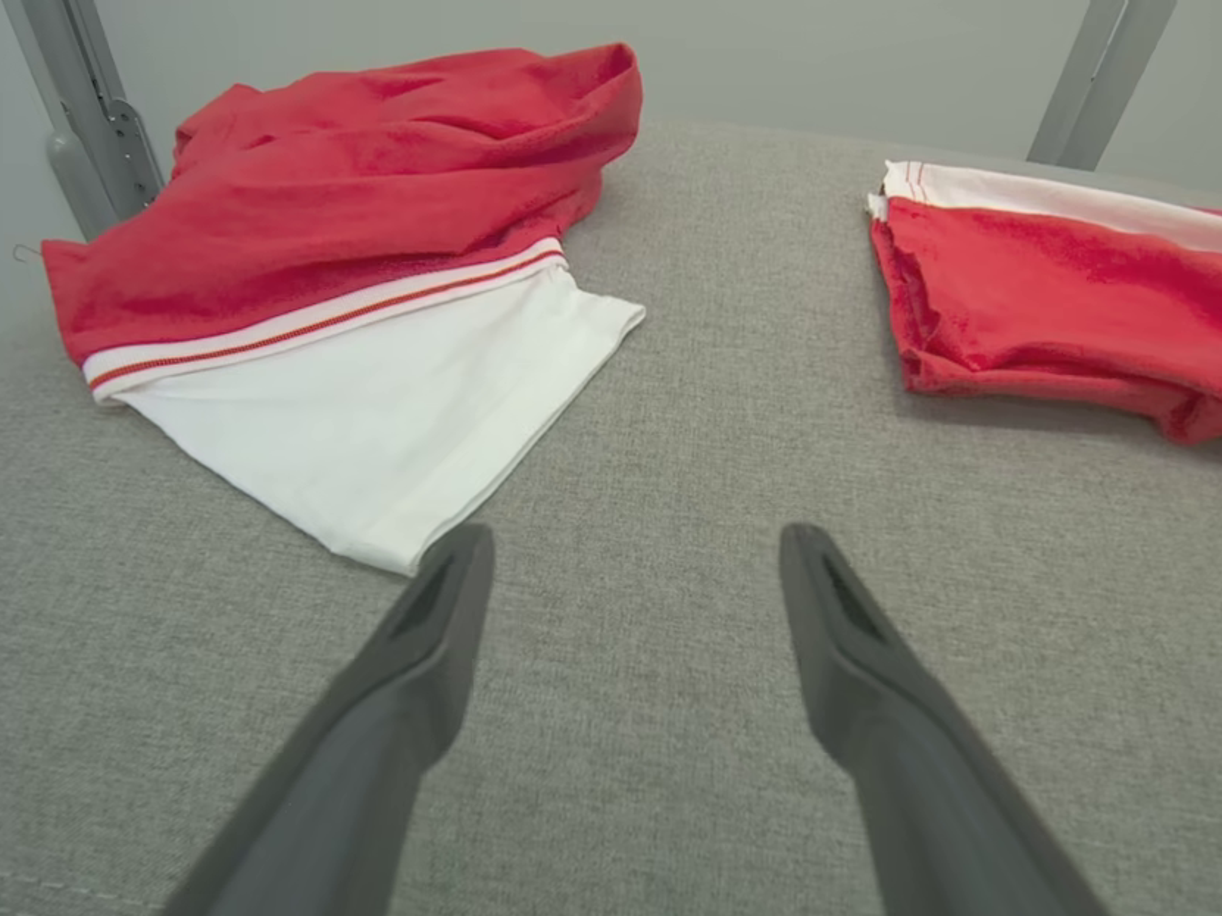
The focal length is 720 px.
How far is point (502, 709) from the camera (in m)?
0.172
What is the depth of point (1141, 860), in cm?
15.9
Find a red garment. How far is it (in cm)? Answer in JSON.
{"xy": [368, 178], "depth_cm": 25.9}
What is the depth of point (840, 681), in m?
0.078
